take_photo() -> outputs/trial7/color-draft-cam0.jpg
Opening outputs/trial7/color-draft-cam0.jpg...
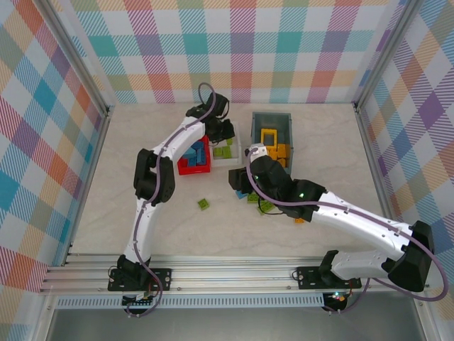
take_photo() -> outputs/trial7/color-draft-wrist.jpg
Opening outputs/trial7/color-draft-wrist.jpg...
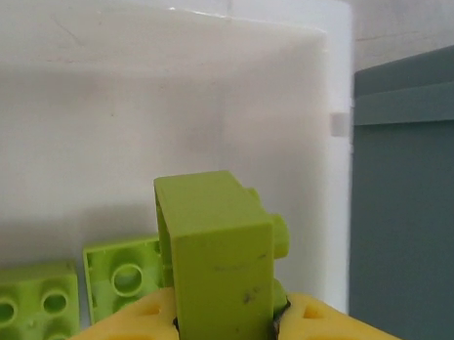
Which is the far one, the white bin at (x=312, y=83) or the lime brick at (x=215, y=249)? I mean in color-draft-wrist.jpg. the white bin
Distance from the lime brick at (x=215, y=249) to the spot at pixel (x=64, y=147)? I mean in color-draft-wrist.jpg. 107 millimetres
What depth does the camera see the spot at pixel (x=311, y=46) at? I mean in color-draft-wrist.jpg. 112 millimetres
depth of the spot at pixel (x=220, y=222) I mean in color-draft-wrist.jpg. 68 millimetres
